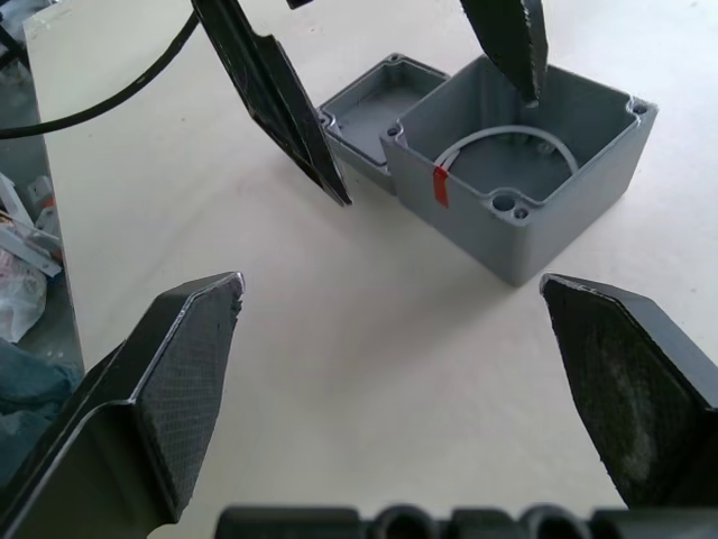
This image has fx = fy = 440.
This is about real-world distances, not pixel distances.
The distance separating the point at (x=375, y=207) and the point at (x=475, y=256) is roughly six centimetres.
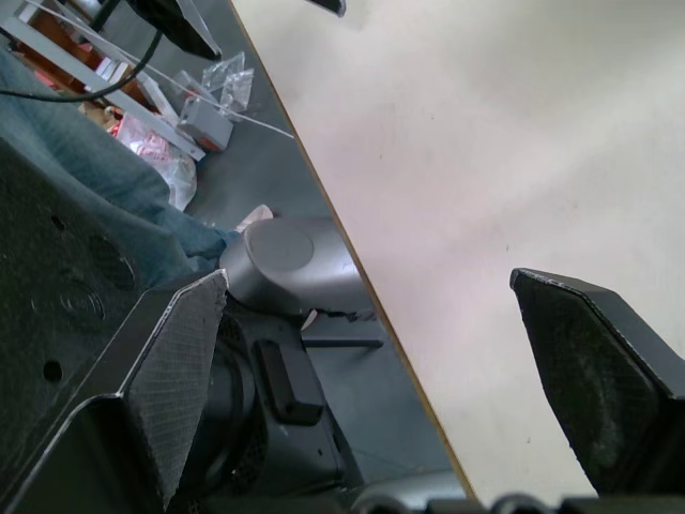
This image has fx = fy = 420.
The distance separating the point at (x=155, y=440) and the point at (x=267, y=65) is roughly twenty-five centimetres.
